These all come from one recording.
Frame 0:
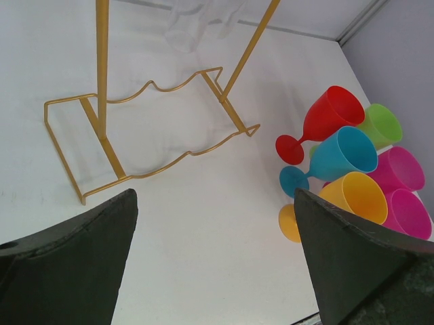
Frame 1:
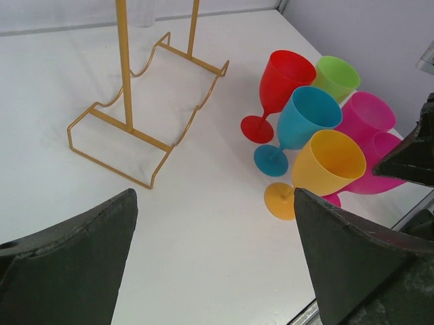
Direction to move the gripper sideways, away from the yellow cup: left.
